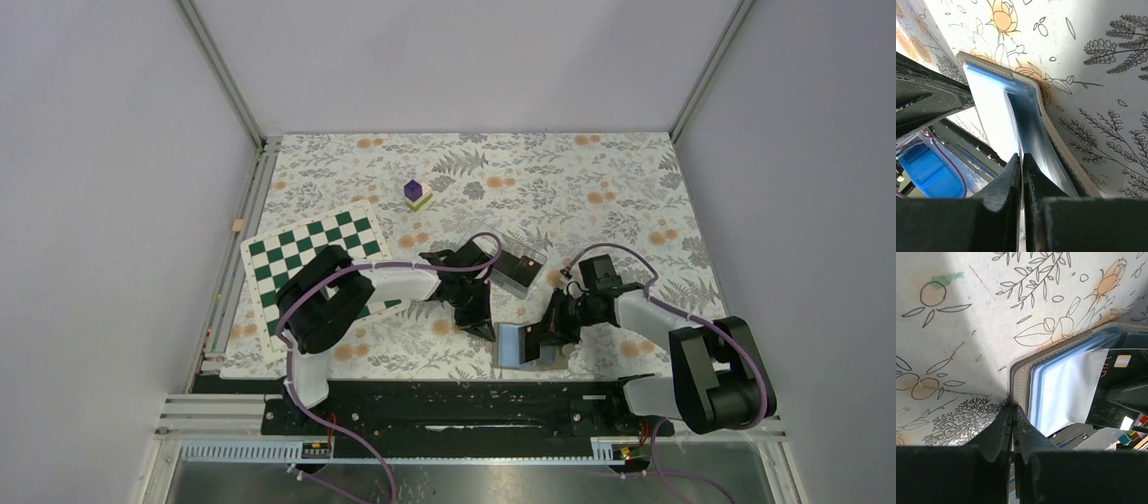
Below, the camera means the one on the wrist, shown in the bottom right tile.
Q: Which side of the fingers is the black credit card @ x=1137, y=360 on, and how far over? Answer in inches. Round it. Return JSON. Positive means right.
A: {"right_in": 3}
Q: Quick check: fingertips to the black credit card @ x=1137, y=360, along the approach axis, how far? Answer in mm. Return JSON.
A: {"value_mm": 26}
